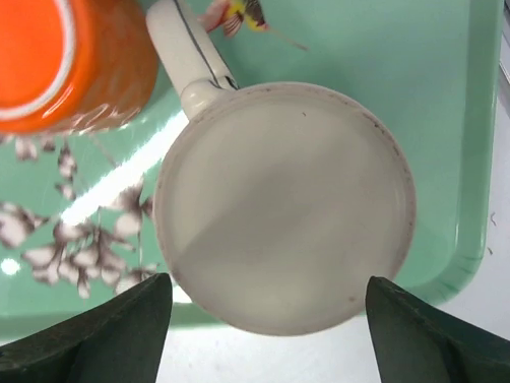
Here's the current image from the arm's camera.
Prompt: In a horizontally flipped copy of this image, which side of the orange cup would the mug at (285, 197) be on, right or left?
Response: left

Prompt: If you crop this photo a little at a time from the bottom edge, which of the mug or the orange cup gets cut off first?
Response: the mug

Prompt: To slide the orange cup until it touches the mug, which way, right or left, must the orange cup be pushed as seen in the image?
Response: right

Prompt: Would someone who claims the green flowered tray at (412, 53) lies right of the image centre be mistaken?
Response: no

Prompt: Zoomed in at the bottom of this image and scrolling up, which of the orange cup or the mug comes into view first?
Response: the mug

